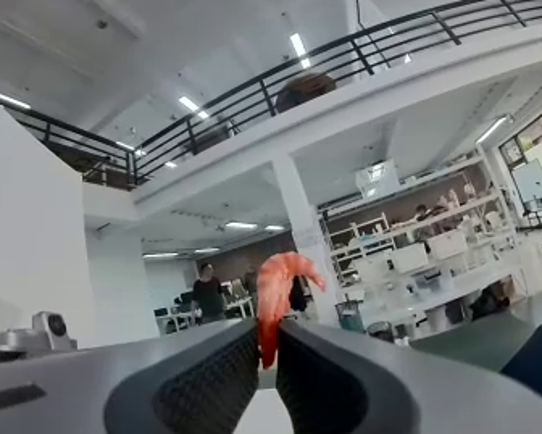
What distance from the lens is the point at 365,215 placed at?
677.9 cm

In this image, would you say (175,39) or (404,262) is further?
(175,39)

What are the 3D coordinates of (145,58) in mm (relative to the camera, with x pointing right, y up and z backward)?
(-2382, 2970, -3797)

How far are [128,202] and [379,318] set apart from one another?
12.258 ft

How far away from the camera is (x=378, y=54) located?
2608 millimetres

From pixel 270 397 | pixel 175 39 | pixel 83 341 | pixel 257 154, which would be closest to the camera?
pixel 270 397

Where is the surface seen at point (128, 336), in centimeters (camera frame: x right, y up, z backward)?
(-263.8, -223.7, -392.6)

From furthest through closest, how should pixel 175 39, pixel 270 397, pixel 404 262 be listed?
pixel 175 39 > pixel 404 262 > pixel 270 397

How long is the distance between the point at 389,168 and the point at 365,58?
1.460m

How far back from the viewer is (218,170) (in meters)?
2.985

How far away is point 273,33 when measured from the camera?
166.17 inches

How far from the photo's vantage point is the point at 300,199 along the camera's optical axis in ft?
8.565

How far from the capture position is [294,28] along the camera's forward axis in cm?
416.6

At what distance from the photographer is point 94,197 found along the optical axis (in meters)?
2.950

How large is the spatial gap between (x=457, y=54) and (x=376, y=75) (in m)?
0.990

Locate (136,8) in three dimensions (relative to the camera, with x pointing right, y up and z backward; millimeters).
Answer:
(-2230, 3386, -2910)

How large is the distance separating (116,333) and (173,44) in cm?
532.3

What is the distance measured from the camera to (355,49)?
8.461 ft

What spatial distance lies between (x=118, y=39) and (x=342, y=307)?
5390 mm

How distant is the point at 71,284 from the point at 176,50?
4.413 metres

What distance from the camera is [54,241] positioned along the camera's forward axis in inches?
40.96

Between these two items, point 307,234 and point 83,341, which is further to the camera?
point 307,234

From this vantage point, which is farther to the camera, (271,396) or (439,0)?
(439,0)
